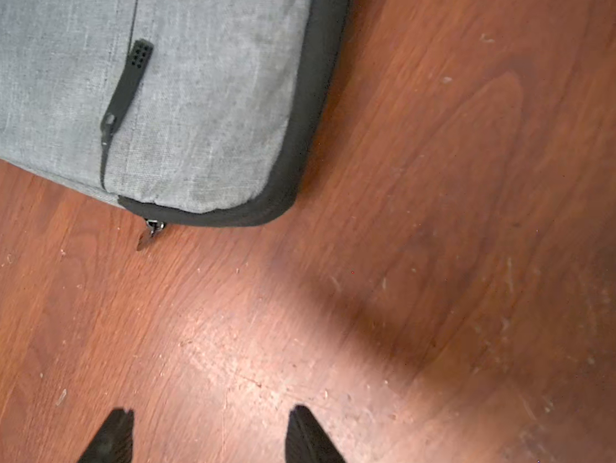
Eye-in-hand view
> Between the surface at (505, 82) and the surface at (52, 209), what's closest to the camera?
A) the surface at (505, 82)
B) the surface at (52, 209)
A
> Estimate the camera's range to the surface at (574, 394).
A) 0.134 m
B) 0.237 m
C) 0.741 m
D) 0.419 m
A
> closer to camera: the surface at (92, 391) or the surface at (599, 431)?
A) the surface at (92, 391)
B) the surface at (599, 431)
B
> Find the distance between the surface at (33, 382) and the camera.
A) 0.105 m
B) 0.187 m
B
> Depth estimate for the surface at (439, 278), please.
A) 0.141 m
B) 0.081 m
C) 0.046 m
A
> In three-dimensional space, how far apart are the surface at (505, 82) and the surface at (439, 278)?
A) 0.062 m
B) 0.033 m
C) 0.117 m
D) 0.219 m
A
